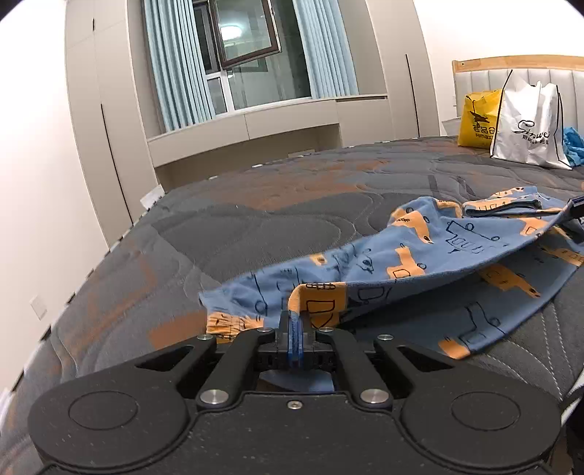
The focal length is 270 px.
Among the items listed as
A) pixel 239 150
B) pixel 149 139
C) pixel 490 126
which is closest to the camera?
pixel 490 126

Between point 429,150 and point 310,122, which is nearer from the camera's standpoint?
point 429,150

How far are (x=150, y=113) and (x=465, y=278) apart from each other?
221.2 centimetres

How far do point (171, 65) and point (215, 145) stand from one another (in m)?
0.94

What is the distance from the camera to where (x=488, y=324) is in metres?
0.17

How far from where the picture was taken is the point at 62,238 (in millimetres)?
1128

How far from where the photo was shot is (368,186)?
2.004 feet

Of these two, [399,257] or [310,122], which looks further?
[310,122]

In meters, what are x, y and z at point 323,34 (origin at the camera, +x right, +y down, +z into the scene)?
(0.240, -1.953, 1.867)

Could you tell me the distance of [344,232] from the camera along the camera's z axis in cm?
39.9

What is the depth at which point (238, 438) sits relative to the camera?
0.05m

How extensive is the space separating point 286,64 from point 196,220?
250.8cm

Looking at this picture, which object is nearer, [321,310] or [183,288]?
[321,310]

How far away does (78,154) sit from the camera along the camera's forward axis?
4.430 ft

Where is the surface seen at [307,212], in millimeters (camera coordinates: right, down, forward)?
(21, -76, 514)

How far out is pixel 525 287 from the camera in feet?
0.62

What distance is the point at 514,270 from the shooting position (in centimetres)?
21.2

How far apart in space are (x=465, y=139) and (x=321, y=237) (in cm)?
108.4

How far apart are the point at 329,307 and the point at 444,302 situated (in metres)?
0.11

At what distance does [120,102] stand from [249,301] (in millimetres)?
1902

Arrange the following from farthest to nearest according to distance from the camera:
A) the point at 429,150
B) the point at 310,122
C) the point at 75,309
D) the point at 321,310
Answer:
the point at 310,122
the point at 429,150
the point at 75,309
the point at 321,310

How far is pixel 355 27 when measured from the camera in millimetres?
1735

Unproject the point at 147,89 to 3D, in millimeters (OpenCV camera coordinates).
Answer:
(-1165, -1276, 1618)
